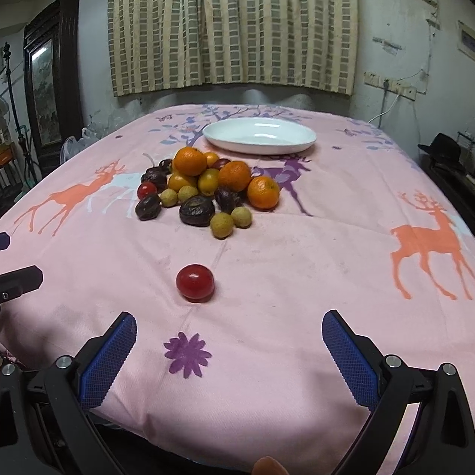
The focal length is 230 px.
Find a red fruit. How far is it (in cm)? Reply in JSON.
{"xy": [194, 281], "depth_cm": 18.1}
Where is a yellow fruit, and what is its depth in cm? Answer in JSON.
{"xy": [209, 179], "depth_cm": 29.9}
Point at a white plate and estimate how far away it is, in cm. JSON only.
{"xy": [257, 135], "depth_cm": 51.1}
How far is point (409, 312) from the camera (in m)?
0.164
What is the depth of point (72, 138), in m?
1.049
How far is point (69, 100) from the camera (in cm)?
109.7
